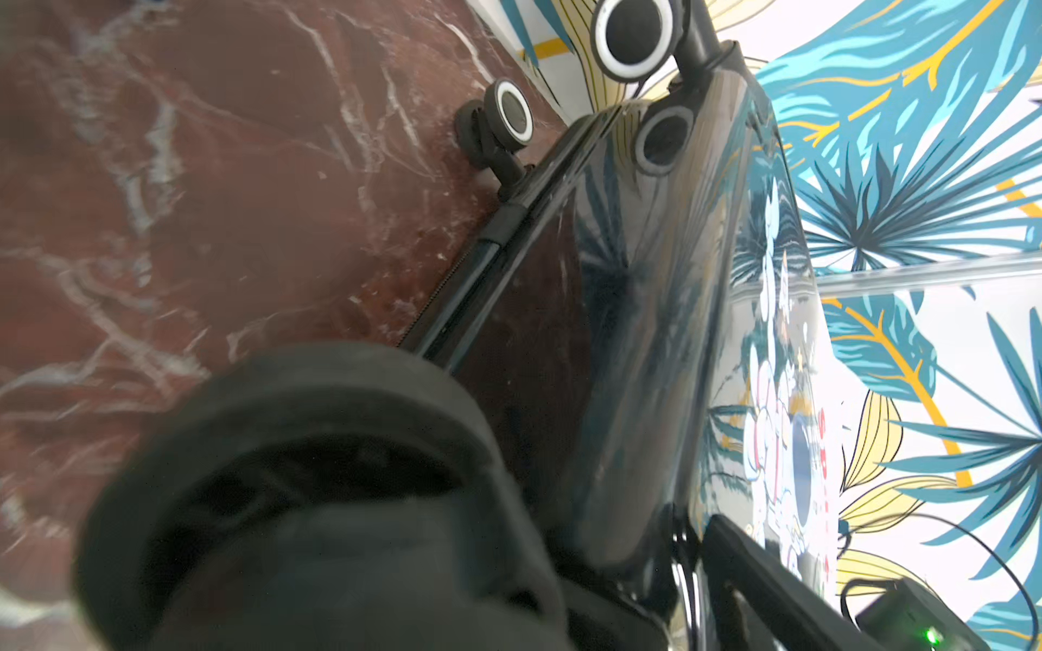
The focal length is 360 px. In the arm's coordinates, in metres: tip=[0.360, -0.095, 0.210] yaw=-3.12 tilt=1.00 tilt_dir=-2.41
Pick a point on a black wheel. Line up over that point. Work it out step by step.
Black wheel: pixel (508, 114)
Going straight down, the gripper lands at: (277, 439)
Offset right in the image ~ 0.142 m
Offset up in the image ~ 0.244 m
Image right, in the arm's axes = (cos(yaw), sin(yaw)) = (cos(-3.12), sin(-3.12)) = (-1.000, -0.022)
Image up, in the arm's axes = (-sin(yaw), cos(yaw)) = (0.022, -1.000)
Move = offset right * image right + offset up * image up = 0.142 * (-1.000, -0.022) + 0.244 * (0.022, -1.000) = (-0.137, -0.247) m
Target = tip + move = (0.360, -0.095) + (-0.137, -0.247) = (0.223, -0.342) m
Length of the move = sqrt((-0.137)**2 + (-0.247)**2) = 0.282 m
Lined up already (within 0.02 m)? 0.282 >= 0.02, so no
